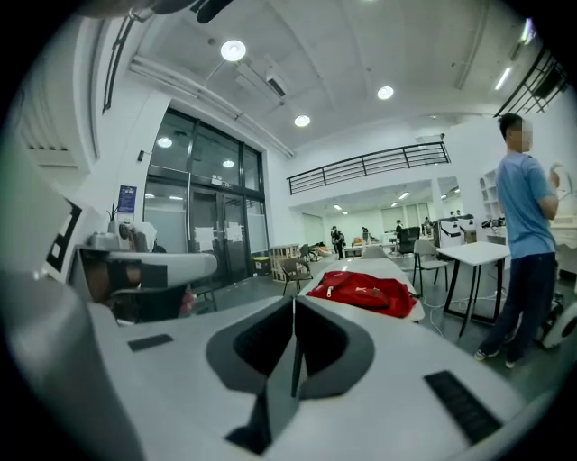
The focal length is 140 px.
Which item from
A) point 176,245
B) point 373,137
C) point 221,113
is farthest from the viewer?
point 373,137

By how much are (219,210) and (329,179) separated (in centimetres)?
400.3

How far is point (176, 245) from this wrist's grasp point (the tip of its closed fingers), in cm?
333.8

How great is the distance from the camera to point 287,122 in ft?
14.641

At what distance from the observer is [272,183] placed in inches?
190.08

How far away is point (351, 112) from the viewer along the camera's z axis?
3.979 meters

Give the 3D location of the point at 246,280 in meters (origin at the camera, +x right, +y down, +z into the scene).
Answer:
(-1.343, 1.456, 3.656)

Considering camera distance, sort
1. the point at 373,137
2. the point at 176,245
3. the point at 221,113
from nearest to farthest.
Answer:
the point at 176,245, the point at 221,113, the point at 373,137

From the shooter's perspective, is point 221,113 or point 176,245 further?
point 221,113

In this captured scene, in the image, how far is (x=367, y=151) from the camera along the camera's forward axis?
4242mm

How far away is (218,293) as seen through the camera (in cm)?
268.7

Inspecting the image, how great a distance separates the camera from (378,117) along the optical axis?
3.801m

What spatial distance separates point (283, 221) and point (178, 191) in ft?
11.498

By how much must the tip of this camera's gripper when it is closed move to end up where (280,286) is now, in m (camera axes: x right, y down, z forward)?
(-0.288, 1.272, 2.907)

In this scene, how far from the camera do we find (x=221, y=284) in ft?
9.981

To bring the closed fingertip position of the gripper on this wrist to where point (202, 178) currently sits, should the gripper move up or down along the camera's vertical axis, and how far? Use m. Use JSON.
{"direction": "up", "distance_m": 1.300}

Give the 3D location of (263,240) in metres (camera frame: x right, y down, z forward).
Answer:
(-1.030, 0.388, 4.633)

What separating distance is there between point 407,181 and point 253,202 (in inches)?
202.05

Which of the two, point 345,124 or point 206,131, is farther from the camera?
point 345,124

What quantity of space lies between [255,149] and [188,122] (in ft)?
7.994

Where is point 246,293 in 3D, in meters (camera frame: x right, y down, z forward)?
(-1.030, 1.395, 2.750)

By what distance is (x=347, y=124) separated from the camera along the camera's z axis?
4400 mm

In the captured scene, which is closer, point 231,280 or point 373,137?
point 231,280

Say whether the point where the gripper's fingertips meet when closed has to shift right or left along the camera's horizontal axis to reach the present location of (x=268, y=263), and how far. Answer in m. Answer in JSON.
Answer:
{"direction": "left", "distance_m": 0.776}

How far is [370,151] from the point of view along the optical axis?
419.7 centimetres

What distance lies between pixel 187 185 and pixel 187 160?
0.669m

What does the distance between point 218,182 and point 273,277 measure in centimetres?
291.9
